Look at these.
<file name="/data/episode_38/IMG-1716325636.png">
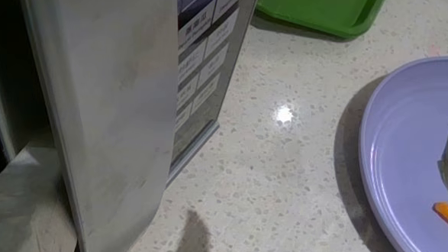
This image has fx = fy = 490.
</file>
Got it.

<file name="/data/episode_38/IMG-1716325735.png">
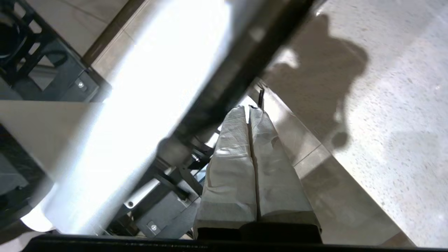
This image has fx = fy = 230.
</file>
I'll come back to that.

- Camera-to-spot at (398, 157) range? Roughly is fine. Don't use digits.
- three hundred thirty-one millimetres
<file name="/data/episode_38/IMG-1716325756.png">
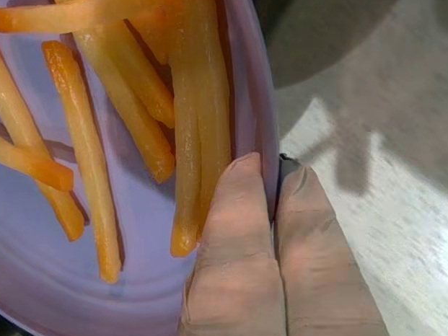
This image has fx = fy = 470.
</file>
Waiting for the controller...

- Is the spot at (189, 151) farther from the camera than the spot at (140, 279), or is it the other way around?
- the spot at (140, 279)
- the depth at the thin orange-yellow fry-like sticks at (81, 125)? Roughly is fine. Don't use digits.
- one hundred sixty millimetres
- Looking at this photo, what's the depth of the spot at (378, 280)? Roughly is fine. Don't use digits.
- two hundred thirty-nine millimetres
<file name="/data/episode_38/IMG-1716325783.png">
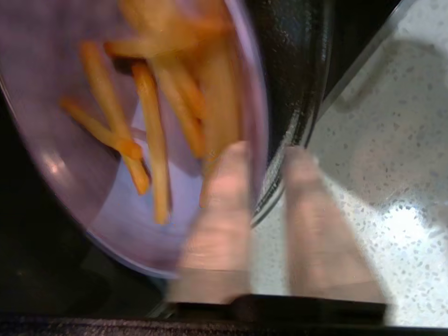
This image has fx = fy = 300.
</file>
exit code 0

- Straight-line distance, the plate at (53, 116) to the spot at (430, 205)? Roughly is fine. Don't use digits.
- two hundred thirty-one millimetres
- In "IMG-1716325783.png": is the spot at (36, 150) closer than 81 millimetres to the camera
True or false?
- false
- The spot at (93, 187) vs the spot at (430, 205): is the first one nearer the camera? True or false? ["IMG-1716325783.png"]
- false
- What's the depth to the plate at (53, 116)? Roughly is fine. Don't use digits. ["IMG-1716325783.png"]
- one hundred ninety-eight millimetres
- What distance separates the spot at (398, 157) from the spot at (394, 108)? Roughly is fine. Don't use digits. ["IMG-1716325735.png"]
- seventy-two millimetres
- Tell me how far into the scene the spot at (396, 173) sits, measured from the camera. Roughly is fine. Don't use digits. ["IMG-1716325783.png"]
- one hundred fifty-nine millimetres
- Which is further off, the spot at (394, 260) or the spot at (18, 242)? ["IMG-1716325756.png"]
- the spot at (394, 260)
